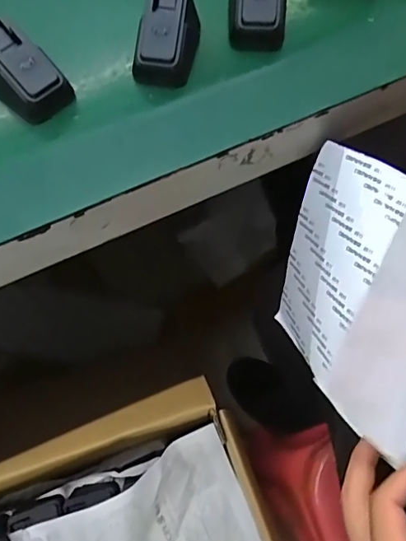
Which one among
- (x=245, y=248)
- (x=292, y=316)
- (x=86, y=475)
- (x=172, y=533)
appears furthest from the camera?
(x=245, y=248)

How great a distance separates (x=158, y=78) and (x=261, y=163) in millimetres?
100

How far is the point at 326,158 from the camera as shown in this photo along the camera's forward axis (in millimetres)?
359

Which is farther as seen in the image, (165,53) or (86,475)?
(86,475)

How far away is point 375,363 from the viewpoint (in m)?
0.267

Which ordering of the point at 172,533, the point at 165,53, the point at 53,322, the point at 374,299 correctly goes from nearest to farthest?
the point at 374,299 < the point at 165,53 < the point at 172,533 < the point at 53,322

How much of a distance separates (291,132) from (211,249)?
30.23 inches

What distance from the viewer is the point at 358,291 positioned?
1.064 ft

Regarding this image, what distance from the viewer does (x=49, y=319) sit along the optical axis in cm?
97.8

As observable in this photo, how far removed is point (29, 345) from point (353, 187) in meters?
0.847

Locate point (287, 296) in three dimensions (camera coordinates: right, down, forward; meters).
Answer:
(0.075, 0.023, 0.410)

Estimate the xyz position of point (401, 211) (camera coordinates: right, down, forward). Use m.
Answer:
(0.133, -0.040, 0.315)

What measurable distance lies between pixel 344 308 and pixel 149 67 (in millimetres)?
227

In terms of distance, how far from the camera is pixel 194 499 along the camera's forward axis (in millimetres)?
555

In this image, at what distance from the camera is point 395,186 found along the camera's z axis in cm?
31.7

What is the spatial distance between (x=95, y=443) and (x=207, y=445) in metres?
0.135

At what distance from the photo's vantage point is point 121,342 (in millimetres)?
1021

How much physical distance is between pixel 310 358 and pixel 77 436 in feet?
1.048

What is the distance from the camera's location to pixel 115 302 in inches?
38.74

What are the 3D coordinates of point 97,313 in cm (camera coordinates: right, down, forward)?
(-22.9, 9.4, 99.0)

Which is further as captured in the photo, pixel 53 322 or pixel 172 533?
pixel 53 322

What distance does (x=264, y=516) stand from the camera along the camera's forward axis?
0.499 meters

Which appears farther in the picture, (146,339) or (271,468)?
(146,339)
